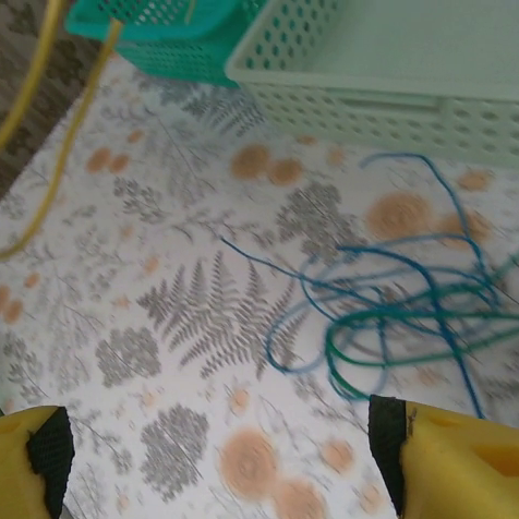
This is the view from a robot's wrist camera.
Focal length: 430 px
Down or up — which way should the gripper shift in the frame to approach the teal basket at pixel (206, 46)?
Up

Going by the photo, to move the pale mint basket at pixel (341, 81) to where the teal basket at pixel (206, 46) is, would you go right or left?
Left

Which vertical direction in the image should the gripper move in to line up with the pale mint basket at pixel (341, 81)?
Up

